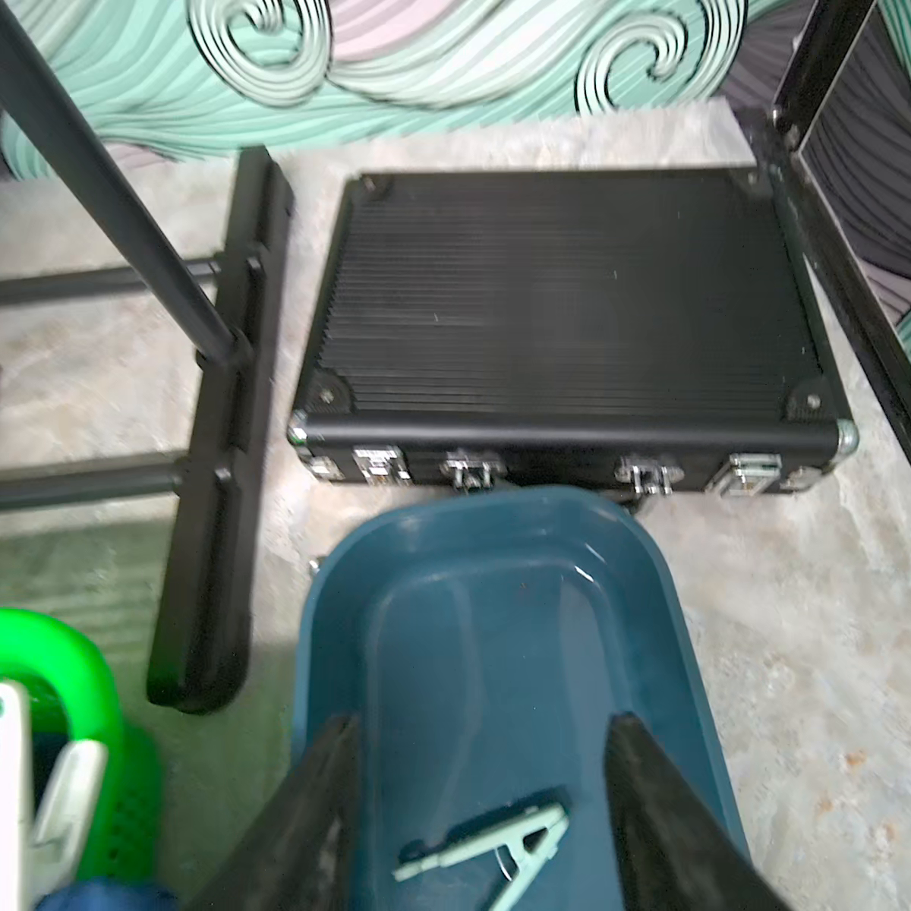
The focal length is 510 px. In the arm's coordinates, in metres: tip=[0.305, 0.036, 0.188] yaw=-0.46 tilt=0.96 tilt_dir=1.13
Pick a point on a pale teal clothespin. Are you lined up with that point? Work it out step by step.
Pale teal clothespin: at (487, 843)
Going straight down, the gripper lands at: (483, 747)
Error right in the picture ≈ 0.002 m
Error up in the picture ≈ -0.035 m
Picture right, in the arm's axes = (cos(yaw), sin(yaw)) = (cos(-0.46), sin(-0.46)) = (0.896, -0.444)
Picture up, in the arm's axes = (-sin(yaw), cos(yaw)) = (0.444, 0.896)
Move = error right × picture right + error up × picture up = 0.002 × (0.896, -0.444) + (-0.035) × (0.444, 0.896) = (-0.014, -0.032) m
New position = tip + move = (0.305, 0.036) + (-0.014, -0.032) = (0.291, 0.004) m
Distance to move = √((-0.014)² + (-0.032)²) = 0.035 m
Lined up (within 0.02 m)? 0.035 ≥ 0.02, so no
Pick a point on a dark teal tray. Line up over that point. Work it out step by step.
Dark teal tray: at (519, 537)
Going straight down, the gripper lands at: (483, 747)
Error right in the picture ≈ 0.020 m
Error up in the picture ≈ 0.090 m
Picture right, in the arm's axes = (cos(yaw), sin(yaw)) = (cos(-0.46), sin(-0.46)) = (0.896, -0.444)
Picture up, in the arm's axes = (-sin(yaw), cos(yaw)) = (0.444, 0.896)
Move = error right × picture right + error up × picture up = 0.020 × (0.896, -0.444) + 0.090 × (0.444, 0.896) = (0.058, 0.072) m
New position = tip + move = (0.305, 0.036) + (0.058, 0.072) = (0.363, 0.108) m
Distance to move = √(0.058² + 0.072²) = 0.092 m
Lined up to begin with (within 0.02 m)? 0.092 ≥ 0.02, so no
